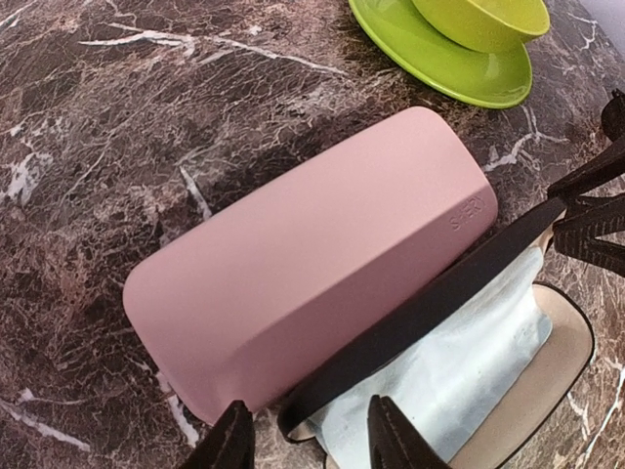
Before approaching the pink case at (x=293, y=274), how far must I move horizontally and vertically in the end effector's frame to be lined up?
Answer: Move 0.3 inches to the left and 1.1 inches up.
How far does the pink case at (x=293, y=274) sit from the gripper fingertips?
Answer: The pink case is 1.9 inches away.
